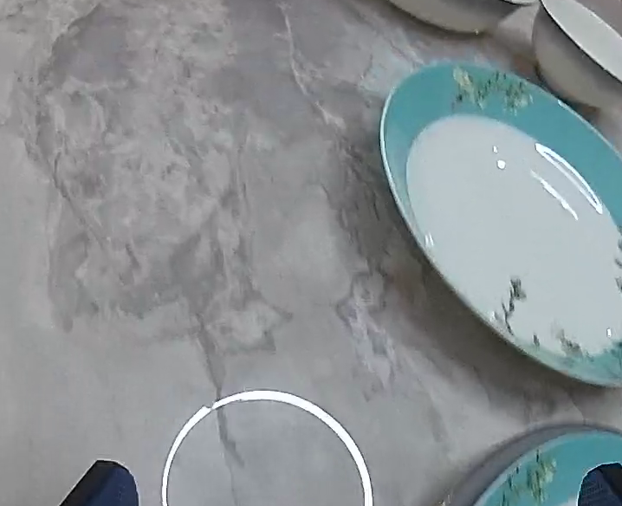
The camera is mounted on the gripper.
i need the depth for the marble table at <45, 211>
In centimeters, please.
20 centimeters.
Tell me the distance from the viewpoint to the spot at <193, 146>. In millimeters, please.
243 millimeters.
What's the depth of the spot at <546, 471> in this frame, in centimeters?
18 centimeters.
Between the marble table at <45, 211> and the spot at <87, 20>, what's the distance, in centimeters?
14 centimeters.
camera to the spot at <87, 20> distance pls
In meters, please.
0.27 meters.
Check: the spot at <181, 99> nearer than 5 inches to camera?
No.
